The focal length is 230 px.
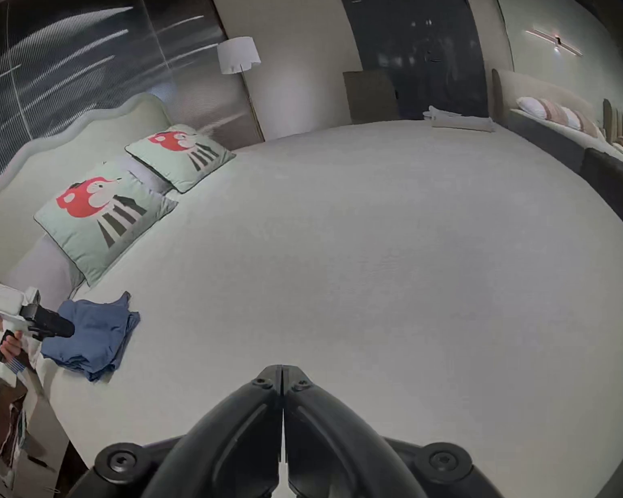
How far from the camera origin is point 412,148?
0.629m

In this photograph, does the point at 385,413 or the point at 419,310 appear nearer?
the point at 385,413

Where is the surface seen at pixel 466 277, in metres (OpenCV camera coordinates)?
(0.187, 0.030, 0.236)

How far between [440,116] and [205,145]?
3.573 feet

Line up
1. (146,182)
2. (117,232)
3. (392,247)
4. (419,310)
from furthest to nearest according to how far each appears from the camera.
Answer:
(146,182), (117,232), (392,247), (419,310)

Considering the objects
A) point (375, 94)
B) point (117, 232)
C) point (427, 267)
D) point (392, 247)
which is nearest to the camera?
point (427, 267)

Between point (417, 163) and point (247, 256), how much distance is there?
0.469 m

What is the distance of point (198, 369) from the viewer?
217 millimetres

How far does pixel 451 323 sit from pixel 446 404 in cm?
8.2

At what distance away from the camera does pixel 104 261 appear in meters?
0.481

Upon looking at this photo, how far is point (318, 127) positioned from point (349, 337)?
8.910 ft

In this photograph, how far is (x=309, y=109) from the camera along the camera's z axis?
2.361m

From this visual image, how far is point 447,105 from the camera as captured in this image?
197.2 cm

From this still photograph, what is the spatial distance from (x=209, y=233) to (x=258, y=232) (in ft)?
0.445

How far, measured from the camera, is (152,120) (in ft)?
3.592

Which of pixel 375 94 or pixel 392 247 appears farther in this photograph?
pixel 375 94

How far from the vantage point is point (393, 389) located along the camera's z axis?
167 mm

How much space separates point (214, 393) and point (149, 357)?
0.431 feet

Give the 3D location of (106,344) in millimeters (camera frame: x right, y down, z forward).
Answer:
(-344, 157, 259)

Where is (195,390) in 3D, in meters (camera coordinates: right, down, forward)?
(-0.124, 0.154, 0.196)

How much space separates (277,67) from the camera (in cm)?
210.1

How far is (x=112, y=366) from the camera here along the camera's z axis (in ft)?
0.763

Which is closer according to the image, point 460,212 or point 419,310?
point 419,310
